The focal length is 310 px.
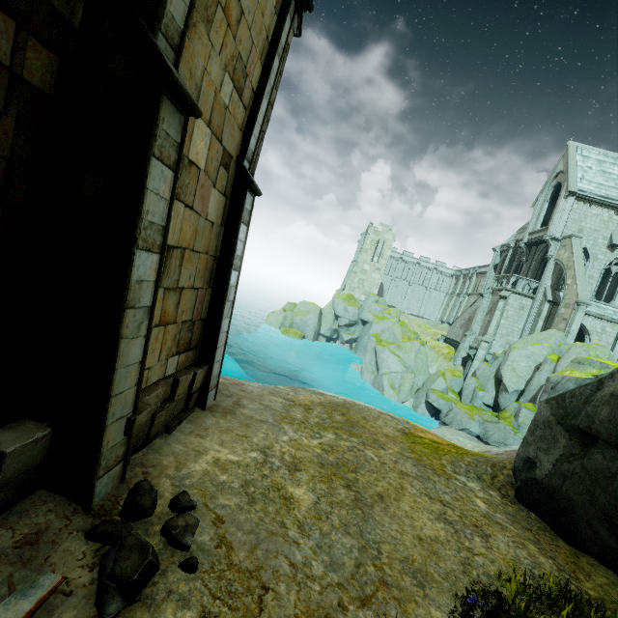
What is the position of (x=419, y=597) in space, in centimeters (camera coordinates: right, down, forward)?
(170, 442, 474)

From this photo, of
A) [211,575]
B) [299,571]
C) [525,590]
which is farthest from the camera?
[525,590]

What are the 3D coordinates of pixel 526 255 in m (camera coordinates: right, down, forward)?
(22.51, -5.54, 31.94)

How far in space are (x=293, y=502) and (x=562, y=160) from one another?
3879cm

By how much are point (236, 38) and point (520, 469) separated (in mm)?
12316

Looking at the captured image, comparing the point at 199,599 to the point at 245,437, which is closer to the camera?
the point at 199,599

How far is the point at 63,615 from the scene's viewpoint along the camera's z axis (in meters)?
3.10

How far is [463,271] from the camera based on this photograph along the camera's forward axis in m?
59.5

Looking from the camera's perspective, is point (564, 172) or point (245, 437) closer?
point (245, 437)

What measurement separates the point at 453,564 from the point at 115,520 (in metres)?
5.64

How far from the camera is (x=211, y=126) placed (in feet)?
19.3

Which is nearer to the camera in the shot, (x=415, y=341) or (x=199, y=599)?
(x=199, y=599)

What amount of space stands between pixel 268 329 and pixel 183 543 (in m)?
45.7

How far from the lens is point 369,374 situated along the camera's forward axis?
33.5 metres

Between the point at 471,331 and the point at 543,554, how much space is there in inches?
1116

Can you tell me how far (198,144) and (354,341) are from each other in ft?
156

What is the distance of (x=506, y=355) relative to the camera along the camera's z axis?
82.0 feet

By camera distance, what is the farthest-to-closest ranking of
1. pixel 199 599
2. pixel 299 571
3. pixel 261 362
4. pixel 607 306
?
pixel 261 362 → pixel 607 306 → pixel 299 571 → pixel 199 599

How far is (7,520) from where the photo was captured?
3637 mm

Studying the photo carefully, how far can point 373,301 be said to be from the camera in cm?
4994

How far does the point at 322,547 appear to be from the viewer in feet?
16.8

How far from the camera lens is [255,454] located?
6.79 meters

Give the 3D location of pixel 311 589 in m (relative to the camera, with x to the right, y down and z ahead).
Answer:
(0.03, 3.87, 4.27)
